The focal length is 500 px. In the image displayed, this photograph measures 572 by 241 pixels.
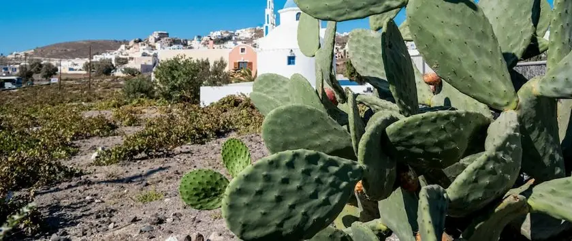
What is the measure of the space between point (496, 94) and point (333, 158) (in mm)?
559

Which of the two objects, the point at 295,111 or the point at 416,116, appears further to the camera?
the point at 295,111

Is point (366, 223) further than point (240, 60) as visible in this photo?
No

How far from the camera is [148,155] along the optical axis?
7676 mm

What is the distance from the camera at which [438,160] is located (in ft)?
4.77

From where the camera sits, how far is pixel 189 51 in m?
35.0

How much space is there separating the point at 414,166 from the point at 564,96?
454 millimetres

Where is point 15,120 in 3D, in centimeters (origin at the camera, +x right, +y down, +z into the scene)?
(-738, -1, 1351)

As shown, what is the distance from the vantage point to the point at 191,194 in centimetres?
227

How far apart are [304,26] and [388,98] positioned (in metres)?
0.51

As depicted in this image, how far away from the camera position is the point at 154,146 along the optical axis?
7.96 metres

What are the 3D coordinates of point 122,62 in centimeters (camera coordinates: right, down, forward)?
(-2417, -849, 7312)

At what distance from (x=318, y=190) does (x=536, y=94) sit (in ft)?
2.33

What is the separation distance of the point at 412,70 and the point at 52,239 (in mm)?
3454

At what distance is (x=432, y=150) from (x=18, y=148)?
8576 mm

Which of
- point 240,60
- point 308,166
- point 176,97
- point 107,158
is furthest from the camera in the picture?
point 240,60

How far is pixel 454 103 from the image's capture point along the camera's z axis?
2100 mm

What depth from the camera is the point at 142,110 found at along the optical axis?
1520 cm

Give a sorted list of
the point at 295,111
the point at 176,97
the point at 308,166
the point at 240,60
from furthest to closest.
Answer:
the point at 240,60, the point at 176,97, the point at 295,111, the point at 308,166

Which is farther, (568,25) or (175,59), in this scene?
(175,59)

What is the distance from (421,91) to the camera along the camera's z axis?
238 centimetres

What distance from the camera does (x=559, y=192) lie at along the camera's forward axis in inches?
55.6

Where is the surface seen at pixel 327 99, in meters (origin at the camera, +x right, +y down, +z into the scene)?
(0.18, -0.09, 2.12)
